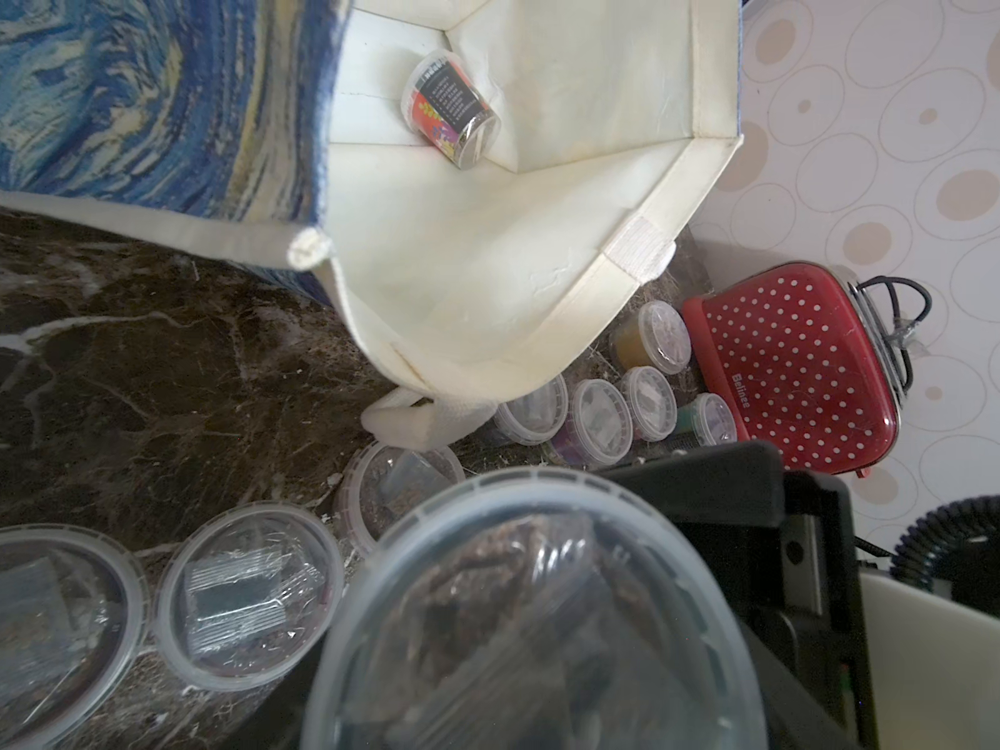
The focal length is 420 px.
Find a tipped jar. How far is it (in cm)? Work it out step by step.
Position in the image: (452, 111)
Endpoints: (416, 132), (477, 92)
Apparent size = √((477 − 416)² + (132 − 92)²) = 73 px
Real size ≈ 6.3 cm
Depth = focal length × real size / apparent size = 420 × 6.3 / 73 = 36.2 cm
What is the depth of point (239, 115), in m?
0.12
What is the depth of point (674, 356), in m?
0.46
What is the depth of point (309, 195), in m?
0.09
